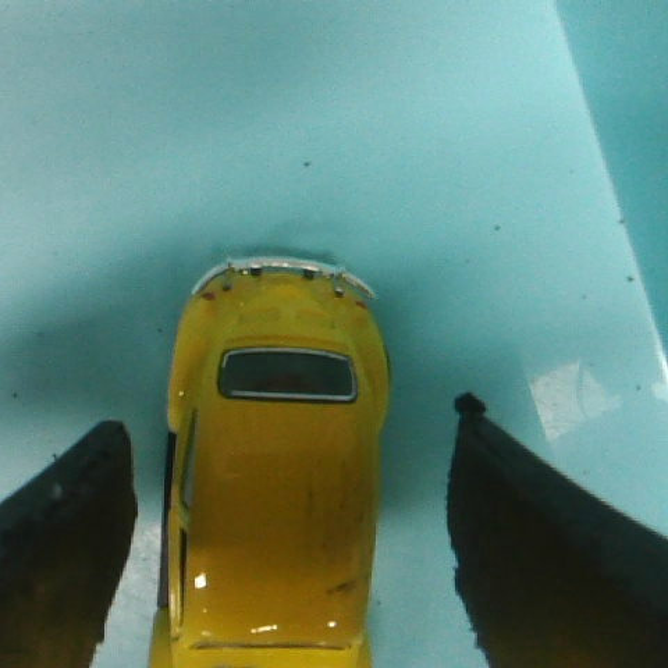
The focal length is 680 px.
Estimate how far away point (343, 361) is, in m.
0.127
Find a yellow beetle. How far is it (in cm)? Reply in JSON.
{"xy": [277, 486], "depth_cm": 11.9}
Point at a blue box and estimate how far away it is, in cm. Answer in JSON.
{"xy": [121, 166], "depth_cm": 15.3}
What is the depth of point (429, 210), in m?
0.159
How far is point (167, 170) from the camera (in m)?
0.154
